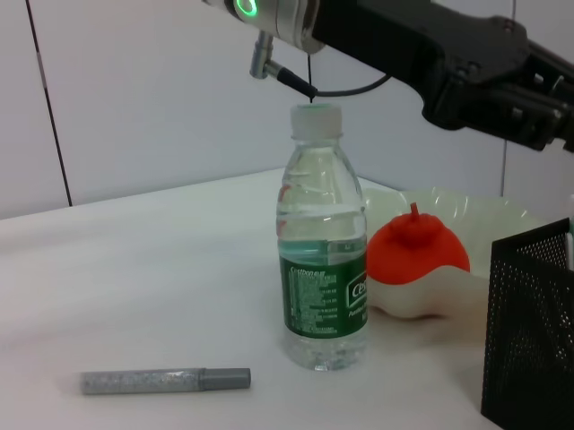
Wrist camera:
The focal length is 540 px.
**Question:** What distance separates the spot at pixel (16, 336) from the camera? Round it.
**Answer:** 0.44 meters

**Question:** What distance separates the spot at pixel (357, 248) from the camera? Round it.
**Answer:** 0.35 meters

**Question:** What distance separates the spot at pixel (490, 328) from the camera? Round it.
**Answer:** 0.30 meters

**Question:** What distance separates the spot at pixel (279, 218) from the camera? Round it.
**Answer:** 0.35 meters

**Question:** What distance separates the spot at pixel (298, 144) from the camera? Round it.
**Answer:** 0.34 meters

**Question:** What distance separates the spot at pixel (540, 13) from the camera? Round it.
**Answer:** 0.52 meters

